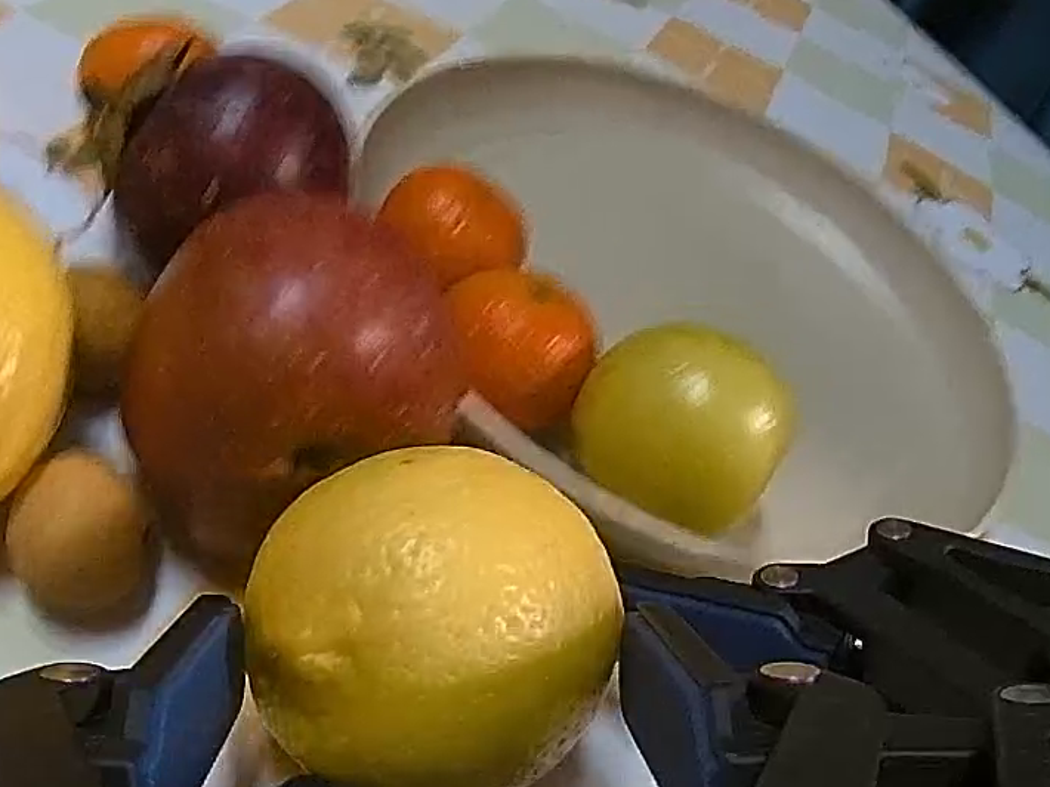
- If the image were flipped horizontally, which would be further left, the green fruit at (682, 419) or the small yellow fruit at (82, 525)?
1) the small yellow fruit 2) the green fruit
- 2
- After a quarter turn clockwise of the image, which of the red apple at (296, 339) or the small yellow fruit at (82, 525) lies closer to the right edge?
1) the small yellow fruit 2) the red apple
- 2
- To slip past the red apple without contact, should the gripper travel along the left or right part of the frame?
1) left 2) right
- 2
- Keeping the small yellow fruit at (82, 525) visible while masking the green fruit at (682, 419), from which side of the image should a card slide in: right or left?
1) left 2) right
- 2
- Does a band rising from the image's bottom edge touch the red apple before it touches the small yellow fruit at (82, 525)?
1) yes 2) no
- 2
